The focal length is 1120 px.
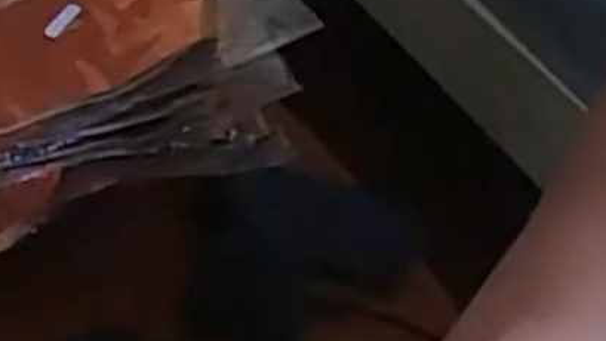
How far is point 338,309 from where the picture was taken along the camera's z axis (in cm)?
81.8

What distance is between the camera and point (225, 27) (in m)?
0.778

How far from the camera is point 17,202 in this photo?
710 millimetres

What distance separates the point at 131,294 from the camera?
2.432ft

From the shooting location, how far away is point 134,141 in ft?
2.399

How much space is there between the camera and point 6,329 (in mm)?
721

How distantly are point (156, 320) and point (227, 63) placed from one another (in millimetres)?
181

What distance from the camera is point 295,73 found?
0.770 meters

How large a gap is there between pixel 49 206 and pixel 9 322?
8.3 centimetres

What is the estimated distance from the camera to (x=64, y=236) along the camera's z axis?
721mm

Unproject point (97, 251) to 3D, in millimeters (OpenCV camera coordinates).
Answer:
(-135, 53, 728)

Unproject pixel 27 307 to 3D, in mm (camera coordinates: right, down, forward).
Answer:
(-182, 91, 725)

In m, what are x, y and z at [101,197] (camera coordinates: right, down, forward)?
(-0.131, 0.018, 0.720)

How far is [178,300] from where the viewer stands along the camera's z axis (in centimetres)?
75.9
